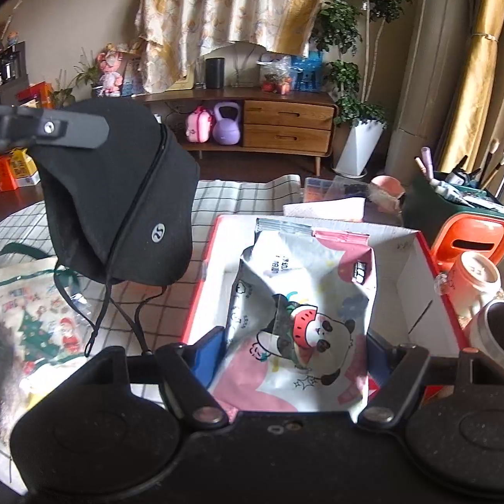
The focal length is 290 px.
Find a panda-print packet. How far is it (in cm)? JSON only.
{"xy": [303, 293], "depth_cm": 15.6}
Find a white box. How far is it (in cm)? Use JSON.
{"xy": [409, 312], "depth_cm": 37.1}
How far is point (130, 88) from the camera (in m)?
1.423
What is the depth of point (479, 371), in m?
0.078
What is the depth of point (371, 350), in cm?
12.5
